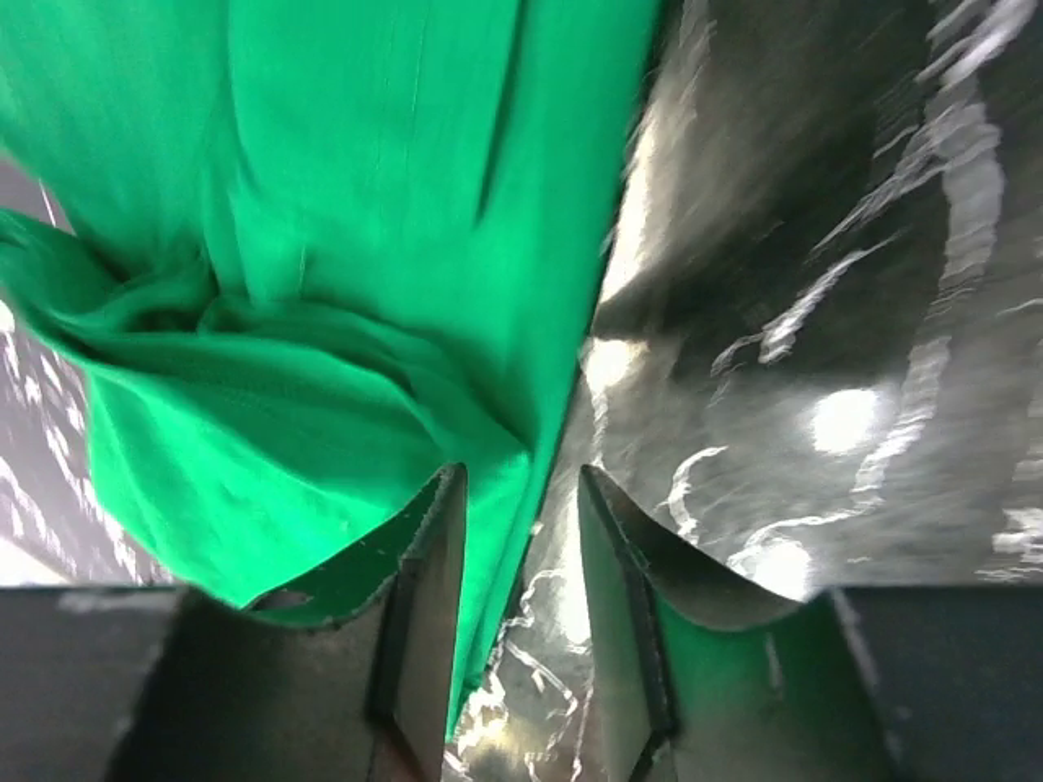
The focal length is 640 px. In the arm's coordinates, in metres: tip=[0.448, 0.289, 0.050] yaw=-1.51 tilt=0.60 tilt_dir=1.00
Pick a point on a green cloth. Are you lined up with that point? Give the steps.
Green cloth: at (320, 289)
Going straight down, the gripper lands at: (588, 405)
Gap right in the image ≈ -0.080 m
Gap up in the image ≈ 0.026 m
Image right, in the arm's axes = (cos(yaw), sin(yaw)) = (cos(-1.51), sin(-1.51)) = (0.061, -0.998)
Image up, in the arm's axes = (-sin(yaw), cos(yaw)) = (0.998, 0.061)
Move = gap right × image right + gap up × image up = -0.080 × (0.061, -0.998) + 0.026 × (0.998, 0.061) = (0.021, 0.081) m
Target = tip + move = (0.448, 0.289) + (0.021, 0.081) = (0.469, 0.370) m
Length of the move = √(0.021² + 0.081²) = 0.084 m
Lined up (within 0.02 m)? 0.084 ≥ 0.02, so no
